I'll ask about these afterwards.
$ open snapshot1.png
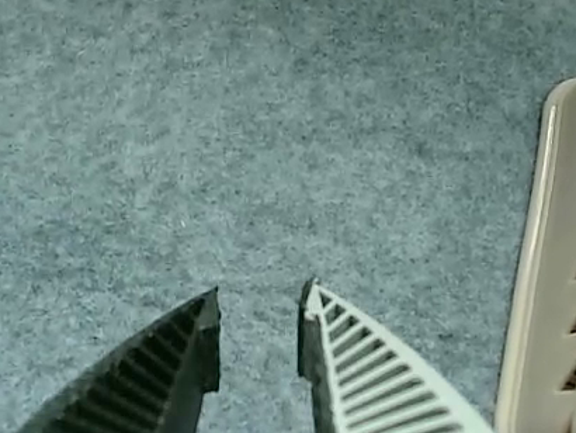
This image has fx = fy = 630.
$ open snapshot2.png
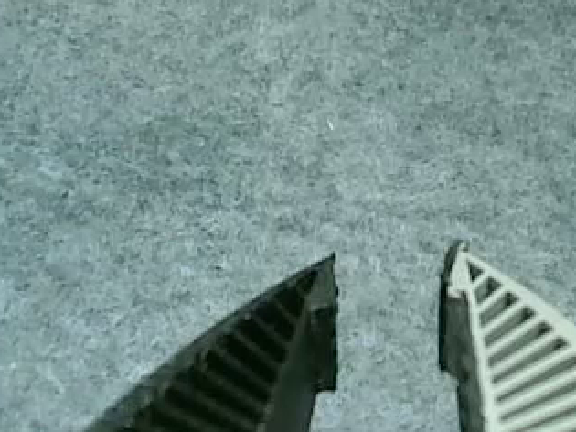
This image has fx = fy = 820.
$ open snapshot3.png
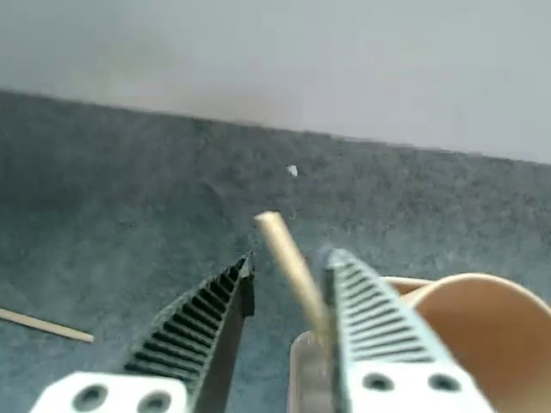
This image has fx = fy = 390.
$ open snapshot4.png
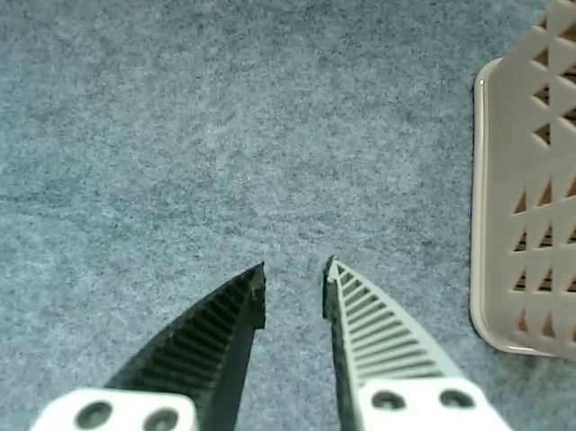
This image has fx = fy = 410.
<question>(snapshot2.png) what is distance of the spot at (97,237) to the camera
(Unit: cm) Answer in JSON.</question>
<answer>{"answer_cm": 20.3}</answer>
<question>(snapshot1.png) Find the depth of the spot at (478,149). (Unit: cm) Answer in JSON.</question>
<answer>{"answer_cm": 22.5}</answer>
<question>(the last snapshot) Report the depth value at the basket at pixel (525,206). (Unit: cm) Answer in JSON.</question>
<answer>{"answer_cm": 15.8}</answer>
